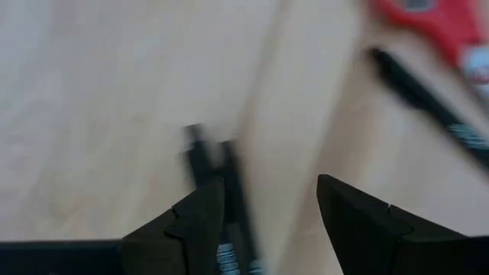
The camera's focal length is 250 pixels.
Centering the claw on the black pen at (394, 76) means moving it 71 mm right and 42 mm up.
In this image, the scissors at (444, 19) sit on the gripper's right.
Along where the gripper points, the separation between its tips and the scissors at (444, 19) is 48 mm.
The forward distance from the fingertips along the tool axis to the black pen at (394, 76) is 43 mm.
